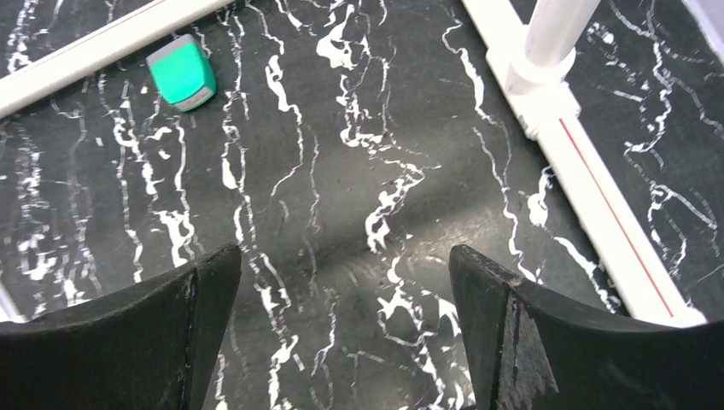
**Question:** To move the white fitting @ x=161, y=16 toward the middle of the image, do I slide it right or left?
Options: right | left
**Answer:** right

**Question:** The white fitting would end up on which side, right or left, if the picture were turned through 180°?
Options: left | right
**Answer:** right

